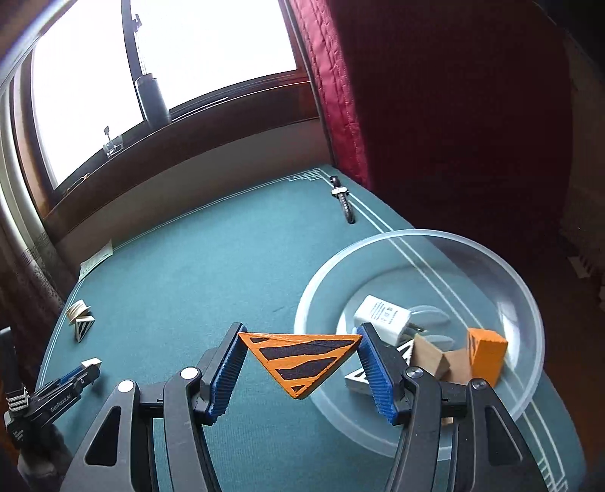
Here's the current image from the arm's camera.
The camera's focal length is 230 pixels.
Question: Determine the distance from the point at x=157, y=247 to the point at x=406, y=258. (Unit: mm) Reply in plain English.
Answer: Measured point to point, the point at x=157, y=247 and the point at x=406, y=258 are 470 millimetres apart.

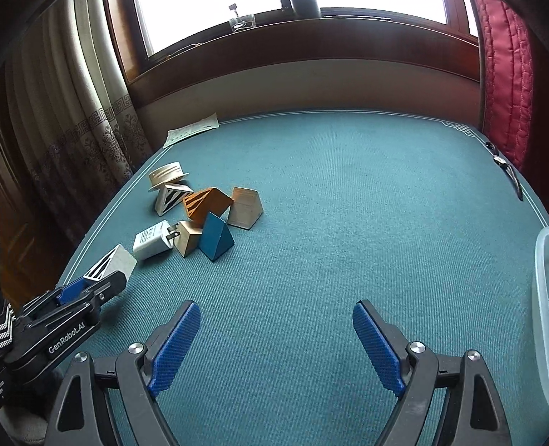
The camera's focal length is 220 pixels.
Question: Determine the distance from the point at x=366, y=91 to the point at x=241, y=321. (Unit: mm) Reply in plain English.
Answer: Measured point to point, the point at x=366, y=91 and the point at x=241, y=321 are 545 millimetres apart.

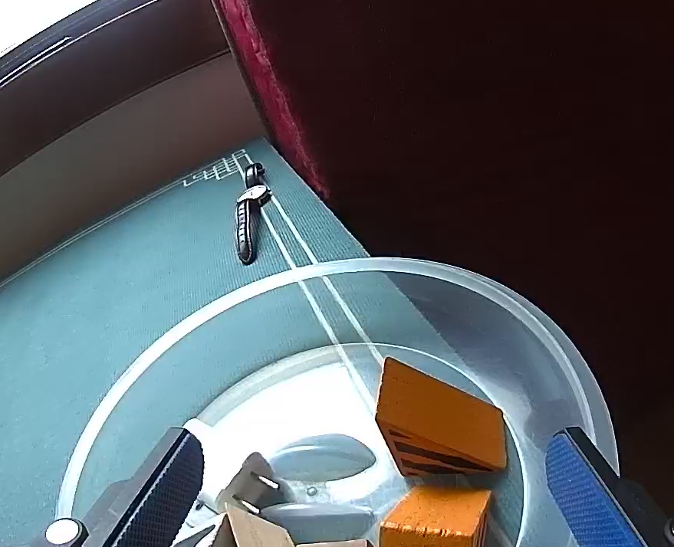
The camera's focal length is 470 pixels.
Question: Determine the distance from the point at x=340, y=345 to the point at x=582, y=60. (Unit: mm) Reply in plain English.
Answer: Measured point to point, the point at x=340, y=345 and the point at x=582, y=60 are 430 millimetres apart.

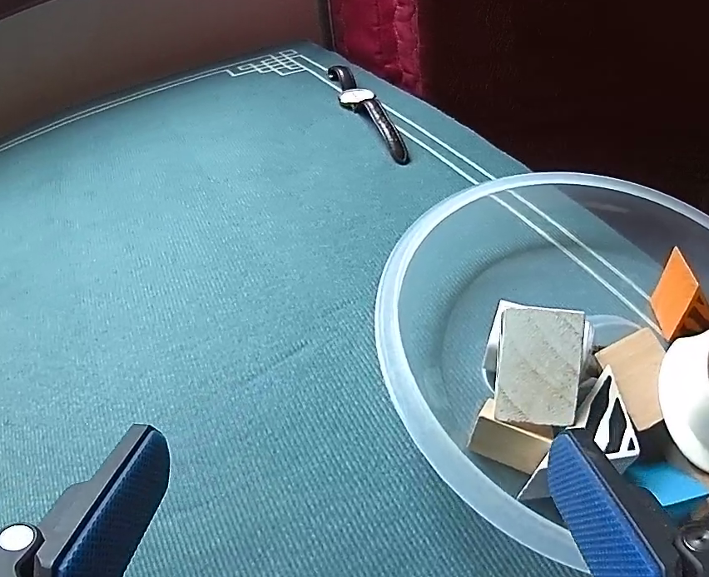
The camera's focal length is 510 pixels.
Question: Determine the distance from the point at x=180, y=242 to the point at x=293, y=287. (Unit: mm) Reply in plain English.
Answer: Measured point to point, the point at x=180, y=242 and the point at x=293, y=287 are 83 millimetres apart.

